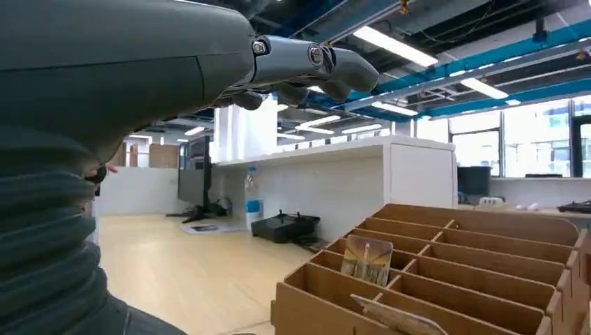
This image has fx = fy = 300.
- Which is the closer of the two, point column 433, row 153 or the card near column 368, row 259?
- The card near column 368, row 259
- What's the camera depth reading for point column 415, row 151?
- ~538 millimetres
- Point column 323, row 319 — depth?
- ~253 millimetres
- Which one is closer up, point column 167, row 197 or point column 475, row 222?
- Point column 475, row 222
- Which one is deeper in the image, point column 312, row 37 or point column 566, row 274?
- Point column 312, row 37
